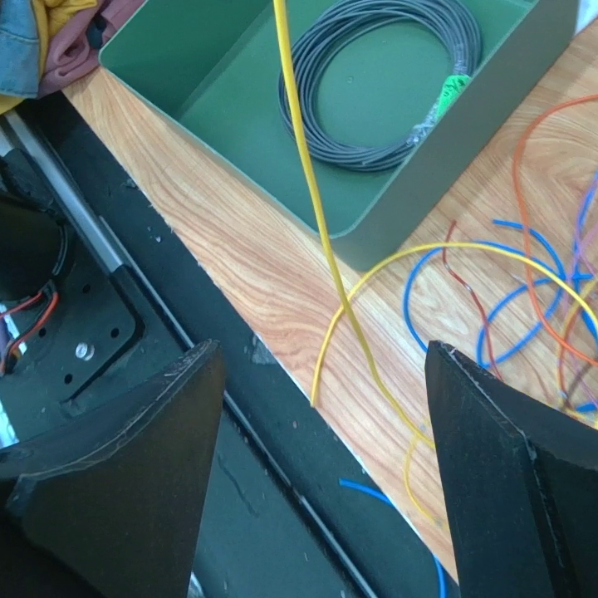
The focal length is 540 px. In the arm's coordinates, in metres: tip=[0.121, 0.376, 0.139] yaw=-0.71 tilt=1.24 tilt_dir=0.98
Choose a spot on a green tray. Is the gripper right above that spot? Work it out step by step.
Green tray: pixel (192, 55)
Where the gripper would land: (407, 414)
Offset right in the picture: about -0.124 m
Offset up in the picture: about 0.233 m
Picture right, in the arm's axes = (cos(yaw), sin(yaw)) = (cos(-0.71), sin(-0.71)) = (0.758, -0.652)
Picture up, in the arm's axes = (-sin(yaw), cos(yaw)) = (0.652, 0.758)
Move = offset right * picture right + offset up * picture up = -0.124 * (0.758, -0.652) + 0.233 * (0.652, 0.758) = (0.058, 0.257) m
Target = tip + move = (0.121, 0.376) + (0.058, 0.257) = (0.179, 0.633) m
Length of the move = sqrt(0.058^2 + 0.257^2) = 0.263 m
Lined up (within 0.02 m)? 0.263 >= 0.02, so no
